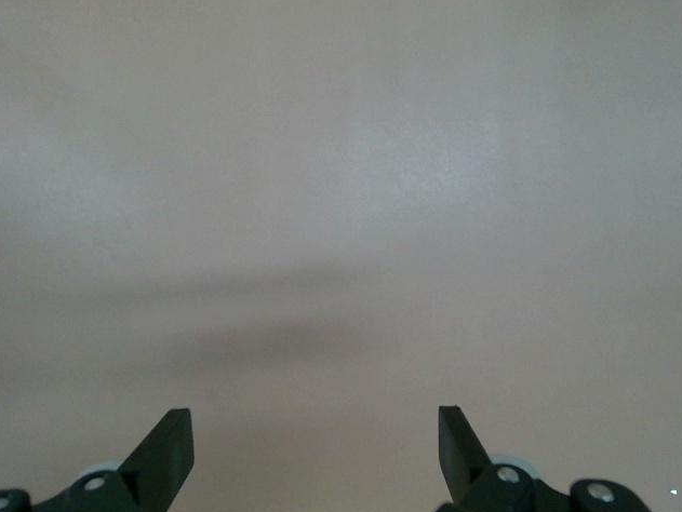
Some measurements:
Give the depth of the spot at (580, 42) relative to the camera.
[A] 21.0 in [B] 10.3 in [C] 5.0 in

A

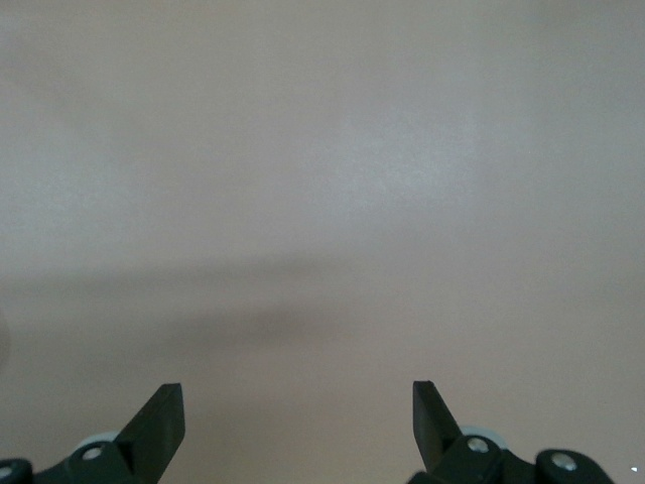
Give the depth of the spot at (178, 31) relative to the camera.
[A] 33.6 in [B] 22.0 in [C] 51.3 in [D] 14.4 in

B

